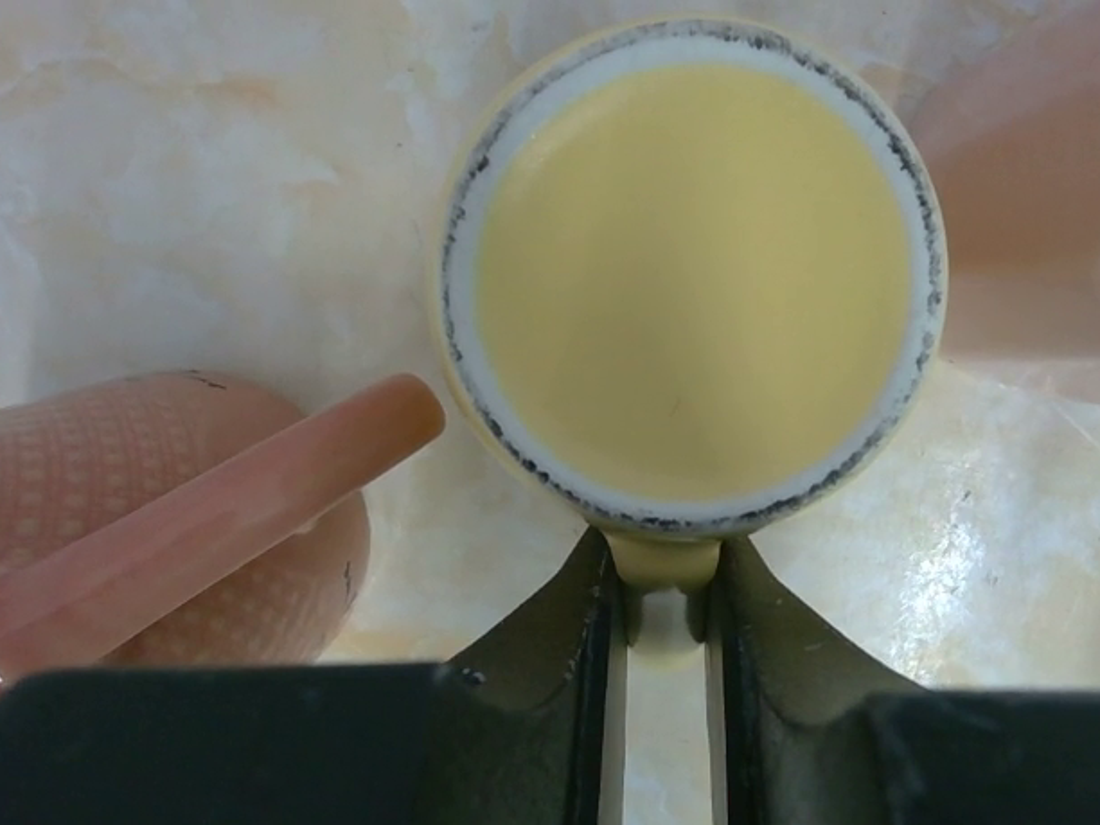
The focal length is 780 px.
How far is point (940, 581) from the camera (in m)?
0.20
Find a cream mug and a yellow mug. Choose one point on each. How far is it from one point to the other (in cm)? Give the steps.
Cream mug: pixel (615, 319), depth ≈ 8.9 cm
Yellow mug: pixel (664, 529), depth ≈ 9.5 cm
Difference across the image ≈ 2.5 cm
Depth difference = 9.5 - 8.9 = 0.6 cm
Straight-line distance = √(difference across the image² + depth difference²) = √(2.5² + 0.6²) = 2.6 cm
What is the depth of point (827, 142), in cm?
8.9
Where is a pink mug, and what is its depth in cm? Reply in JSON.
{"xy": [87, 504], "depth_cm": 11.8}
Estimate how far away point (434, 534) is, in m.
0.19
